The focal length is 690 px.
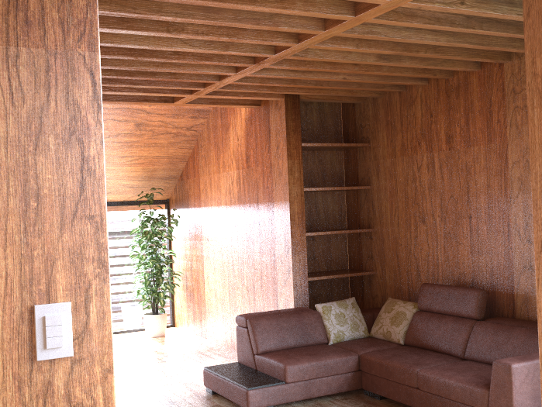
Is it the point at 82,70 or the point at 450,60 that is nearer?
the point at 82,70

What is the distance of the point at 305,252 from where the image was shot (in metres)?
5.78

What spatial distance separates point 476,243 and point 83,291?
391 cm

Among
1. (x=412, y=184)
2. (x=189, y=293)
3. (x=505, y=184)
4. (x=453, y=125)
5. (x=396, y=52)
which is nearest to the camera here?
(x=396, y=52)

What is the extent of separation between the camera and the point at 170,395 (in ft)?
17.0

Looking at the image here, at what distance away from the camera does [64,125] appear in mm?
1595

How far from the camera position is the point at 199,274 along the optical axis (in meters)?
7.56

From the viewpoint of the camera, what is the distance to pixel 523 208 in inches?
182

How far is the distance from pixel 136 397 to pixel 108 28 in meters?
2.94

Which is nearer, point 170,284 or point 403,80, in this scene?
point 403,80

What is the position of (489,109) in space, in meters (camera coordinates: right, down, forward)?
(1.53, -0.66, 4.85)

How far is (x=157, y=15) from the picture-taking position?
321 centimetres

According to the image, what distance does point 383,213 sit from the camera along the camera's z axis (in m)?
5.97

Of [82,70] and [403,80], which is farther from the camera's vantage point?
[403,80]

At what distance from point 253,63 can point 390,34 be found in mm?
946

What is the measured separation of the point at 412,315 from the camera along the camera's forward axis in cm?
523

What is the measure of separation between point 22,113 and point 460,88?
4.10m

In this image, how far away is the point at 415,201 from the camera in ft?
18.3

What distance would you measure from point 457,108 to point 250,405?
8.57 feet

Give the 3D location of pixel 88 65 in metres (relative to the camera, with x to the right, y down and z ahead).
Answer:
(-0.43, -0.33, 1.62)

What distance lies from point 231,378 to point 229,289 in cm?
204

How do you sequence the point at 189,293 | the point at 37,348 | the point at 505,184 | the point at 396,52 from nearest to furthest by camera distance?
the point at 37,348, the point at 396,52, the point at 505,184, the point at 189,293

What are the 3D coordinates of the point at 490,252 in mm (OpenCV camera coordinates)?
(1555, 347, 4888)
